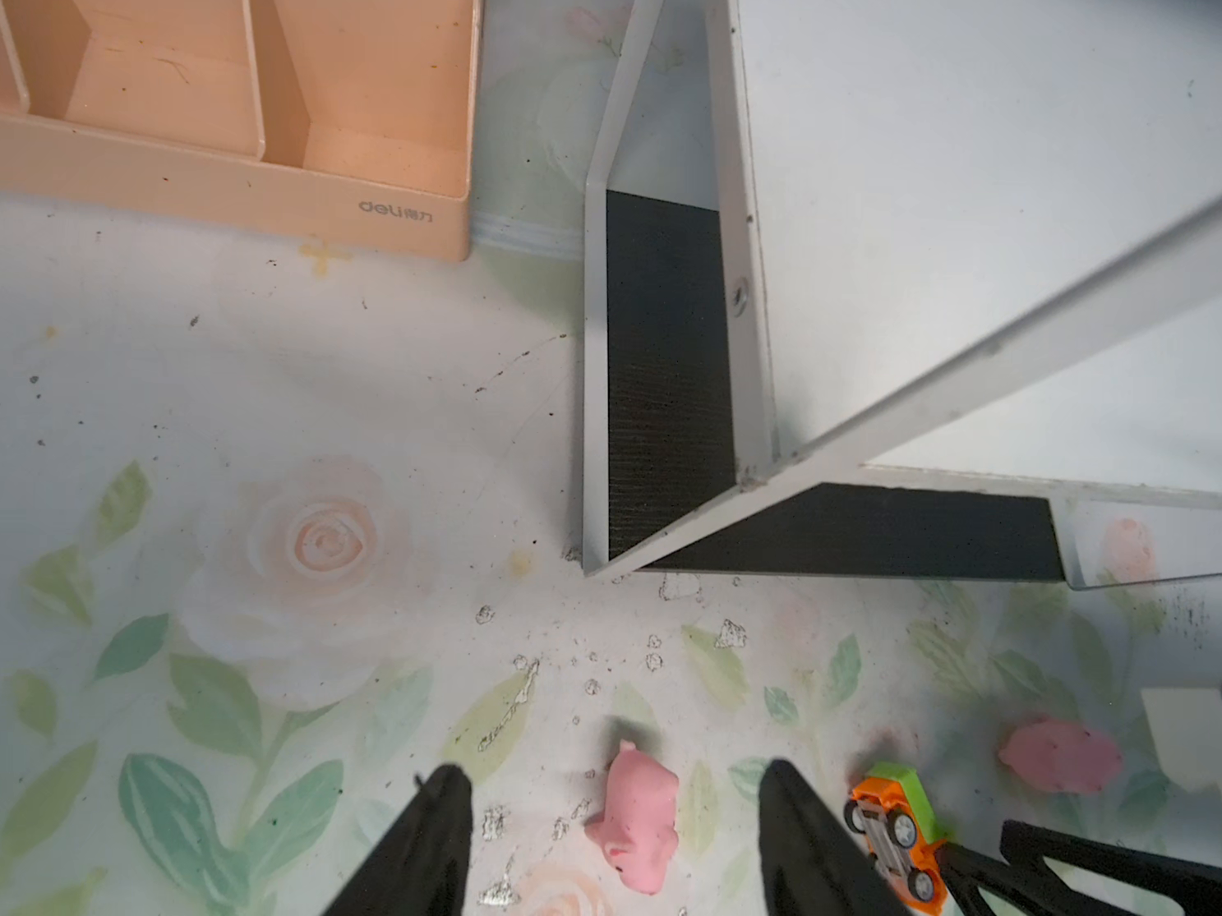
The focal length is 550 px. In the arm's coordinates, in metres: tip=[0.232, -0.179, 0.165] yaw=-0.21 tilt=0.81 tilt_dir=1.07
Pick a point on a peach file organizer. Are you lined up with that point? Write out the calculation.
Peach file organizer: pixel (212, 75)
Going straight down, the gripper lands at: (510, 691)
Gap right in the picture ≈ -0.142 m
Gap up in the picture ≈ 0.242 m
Picture right, in the arm's axes = (cos(yaw), sin(yaw)) = (cos(-0.21), sin(-0.21)) = (0.978, -0.208)
Picture up, in the arm's axes = (-sin(yaw), cos(yaw)) = (0.208, 0.978)
Move = gap right * picture right + gap up * picture up = -0.142 * (0.978, -0.208) + 0.242 * (0.208, 0.978) = (-0.089, 0.266) m
Goal = tip + move = (0.232, -0.179) + (-0.089, 0.266) = (0.143, 0.087) m
Distance to move = sqrt((-0.089)^2 + 0.266^2) = 0.280 m
Lined up (within 0.02 m)? 0.280 >= 0.02, so no
